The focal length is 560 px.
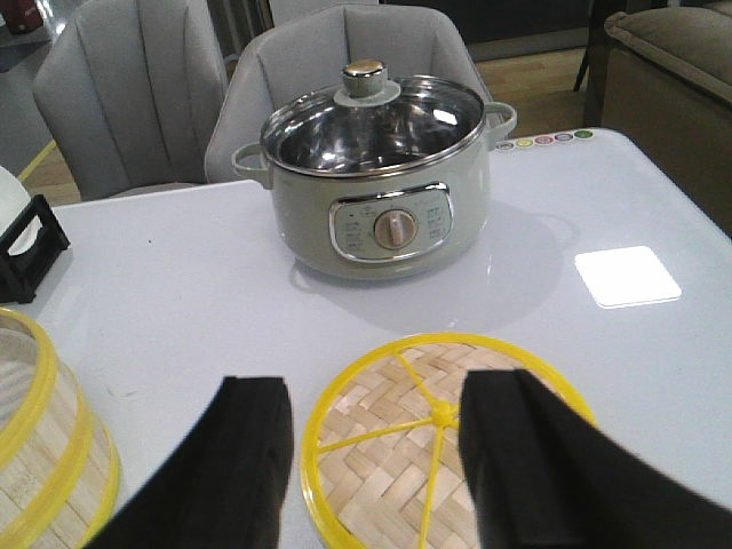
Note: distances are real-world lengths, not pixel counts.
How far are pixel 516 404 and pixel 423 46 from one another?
2.907 feet

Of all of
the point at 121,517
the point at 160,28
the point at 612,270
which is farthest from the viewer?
the point at 160,28

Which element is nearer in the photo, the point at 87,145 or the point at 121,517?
the point at 121,517

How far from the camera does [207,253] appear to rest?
2.292 feet

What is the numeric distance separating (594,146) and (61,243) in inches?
28.44

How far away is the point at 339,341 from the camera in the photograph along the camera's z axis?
0.548m

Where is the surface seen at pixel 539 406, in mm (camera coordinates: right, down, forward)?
(30, 25, 95)

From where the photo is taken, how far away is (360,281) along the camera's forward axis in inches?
24.26

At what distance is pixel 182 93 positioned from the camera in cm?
137.4

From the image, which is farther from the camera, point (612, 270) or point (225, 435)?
point (612, 270)

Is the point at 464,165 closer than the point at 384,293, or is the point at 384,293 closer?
the point at 464,165

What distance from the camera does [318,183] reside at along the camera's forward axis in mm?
526

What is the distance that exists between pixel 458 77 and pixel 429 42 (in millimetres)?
99

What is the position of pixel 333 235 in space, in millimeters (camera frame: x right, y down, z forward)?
(-28, -25, 547)

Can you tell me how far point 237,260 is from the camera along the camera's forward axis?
677mm

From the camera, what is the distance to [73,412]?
0.407 meters

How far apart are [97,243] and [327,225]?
0.373 metres

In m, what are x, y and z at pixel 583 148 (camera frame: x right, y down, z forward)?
(0.305, -0.156, 0.780)

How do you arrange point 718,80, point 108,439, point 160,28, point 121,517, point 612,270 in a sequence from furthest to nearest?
point 160,28
point 718,80
point 612,270
point 108,439
point 121,517

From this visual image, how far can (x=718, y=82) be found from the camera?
3.798 ft

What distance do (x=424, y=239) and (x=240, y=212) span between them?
1.045 feet

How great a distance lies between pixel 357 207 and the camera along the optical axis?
0.523 meters

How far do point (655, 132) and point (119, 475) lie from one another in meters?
1.412
